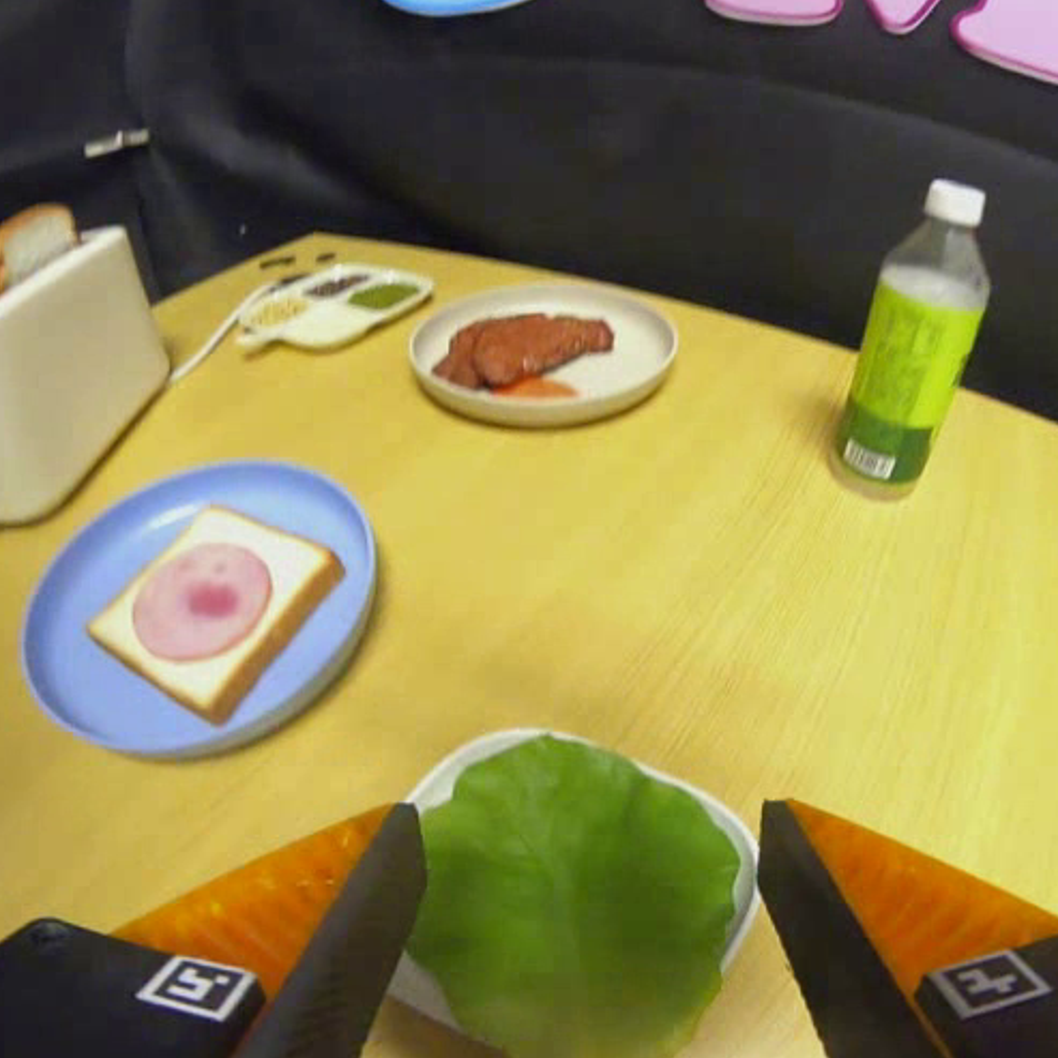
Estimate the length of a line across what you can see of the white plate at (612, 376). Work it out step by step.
True span ≈ 20.4 cm
Edge pixels: (410, 355), (674, 355)
Span in pixels = 674 − 410 = 264 px
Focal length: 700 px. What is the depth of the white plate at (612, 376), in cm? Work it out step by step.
Depth = focal length × true span ÷ span in pixels = 700 × 20.4 ÷ 264 = 54.1 cm
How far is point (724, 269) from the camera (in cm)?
63.4
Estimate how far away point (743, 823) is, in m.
0.249
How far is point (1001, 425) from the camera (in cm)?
48.6
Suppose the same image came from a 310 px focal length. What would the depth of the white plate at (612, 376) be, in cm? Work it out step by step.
Depth = focal length × true span ÷ span in pixels = 310 × 20.4 ÷ 264 = 24.0 cm
